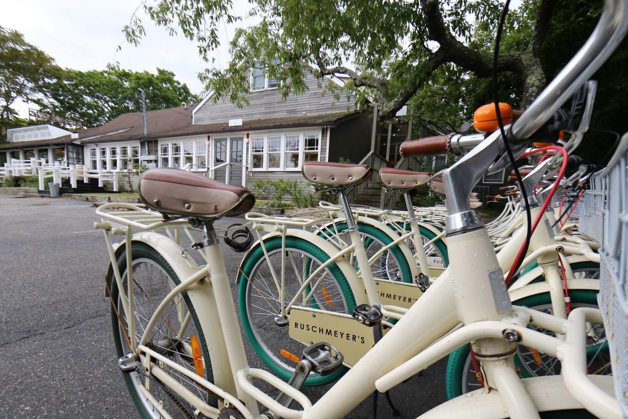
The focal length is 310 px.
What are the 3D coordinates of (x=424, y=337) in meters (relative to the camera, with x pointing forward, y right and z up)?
(0.86, 0.30, -0.35)

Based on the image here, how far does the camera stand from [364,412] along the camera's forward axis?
1.68 meters

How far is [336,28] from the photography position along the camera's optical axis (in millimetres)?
5605

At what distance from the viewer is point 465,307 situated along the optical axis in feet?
2.53

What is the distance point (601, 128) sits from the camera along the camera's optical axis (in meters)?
1.30

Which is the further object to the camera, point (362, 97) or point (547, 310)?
point (362, 97)

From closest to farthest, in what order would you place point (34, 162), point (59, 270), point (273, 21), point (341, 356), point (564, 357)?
point (564, 357) → point (341, 356) → point (59, 270) → point (273, 21) → point (34, 162)

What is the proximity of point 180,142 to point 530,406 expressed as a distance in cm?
1781

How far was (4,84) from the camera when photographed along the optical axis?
25.8 meters

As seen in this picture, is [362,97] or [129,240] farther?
[362,97]

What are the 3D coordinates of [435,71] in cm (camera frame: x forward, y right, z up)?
(771, 297, 336)

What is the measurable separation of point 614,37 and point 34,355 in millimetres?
2998

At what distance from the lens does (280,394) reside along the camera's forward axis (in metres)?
1.32

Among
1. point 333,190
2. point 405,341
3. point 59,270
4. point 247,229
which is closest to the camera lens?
point 405,341

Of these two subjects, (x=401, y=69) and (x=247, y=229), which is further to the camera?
(x=401, y=69)

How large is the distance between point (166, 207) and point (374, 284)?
125cm

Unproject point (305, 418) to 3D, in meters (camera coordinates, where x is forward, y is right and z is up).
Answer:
(1.04, -0.03, -0.69)

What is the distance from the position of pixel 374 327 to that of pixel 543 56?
10.0m

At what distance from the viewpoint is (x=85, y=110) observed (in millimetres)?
32719

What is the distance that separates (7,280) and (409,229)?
420 centimetres

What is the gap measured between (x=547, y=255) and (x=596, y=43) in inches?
44.7

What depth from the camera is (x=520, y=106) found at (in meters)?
6.70

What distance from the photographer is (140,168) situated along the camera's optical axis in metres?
15.5
